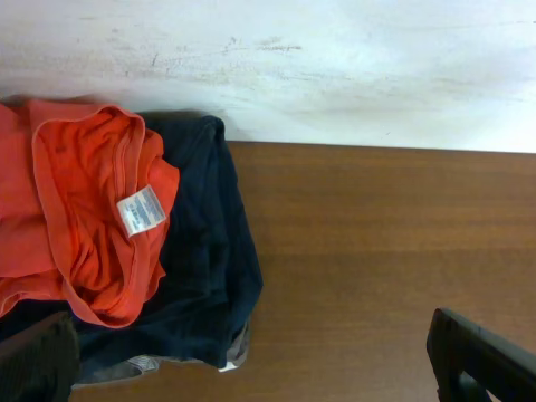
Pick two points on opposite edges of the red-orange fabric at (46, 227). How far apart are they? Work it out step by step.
Actual size ≈ 17.0 cm
Edge pixels: (42, 298), (53, 103)
Apparent size = √((53 - 42)² + (298 - 103)²) = 195 px
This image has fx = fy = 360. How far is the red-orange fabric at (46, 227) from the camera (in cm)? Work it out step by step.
Distance = focal length × actual size / apparent size = 360 × 17.0 / 195 = 31.4 cm
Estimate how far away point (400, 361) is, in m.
0.415
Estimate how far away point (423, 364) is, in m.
0.419
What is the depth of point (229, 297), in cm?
34.7
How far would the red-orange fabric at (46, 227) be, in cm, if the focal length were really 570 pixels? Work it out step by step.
Distance = focal length × actual size / apparent size = 570 × 17.0 / 195 = 49.7 cm
